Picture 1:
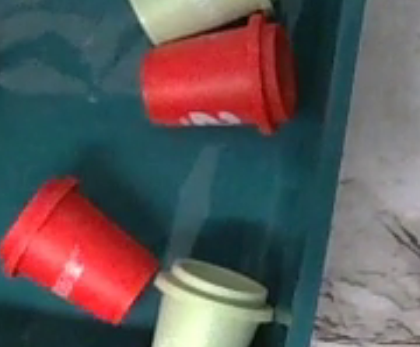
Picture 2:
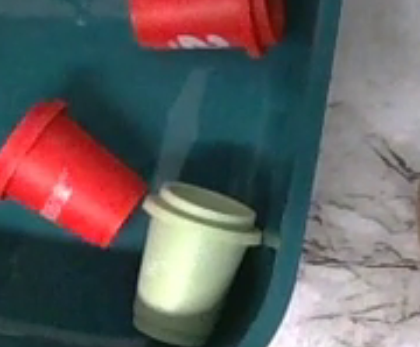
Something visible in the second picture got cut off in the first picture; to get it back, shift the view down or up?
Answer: Down.
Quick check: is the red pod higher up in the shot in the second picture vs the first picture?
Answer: Yes.
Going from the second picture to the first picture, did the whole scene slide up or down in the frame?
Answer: Down.
